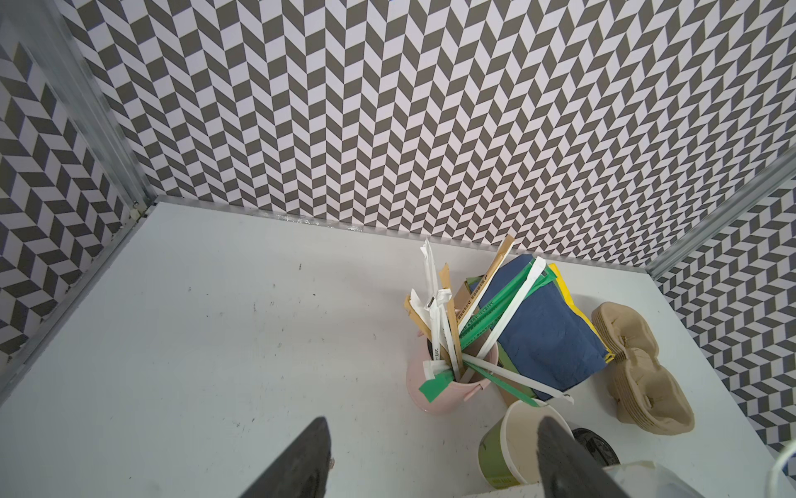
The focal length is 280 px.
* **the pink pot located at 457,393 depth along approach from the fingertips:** 16.7 centimetres
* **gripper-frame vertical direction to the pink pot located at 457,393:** down
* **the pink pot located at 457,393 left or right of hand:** right
